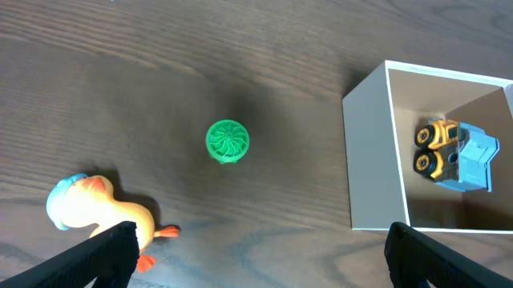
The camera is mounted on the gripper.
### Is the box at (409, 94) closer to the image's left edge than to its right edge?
no

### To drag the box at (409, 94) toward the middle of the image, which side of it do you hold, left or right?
left

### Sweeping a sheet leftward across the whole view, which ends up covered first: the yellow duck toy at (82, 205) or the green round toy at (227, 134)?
the green round toy

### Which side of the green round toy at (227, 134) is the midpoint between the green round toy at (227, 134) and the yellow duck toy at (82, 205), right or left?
left

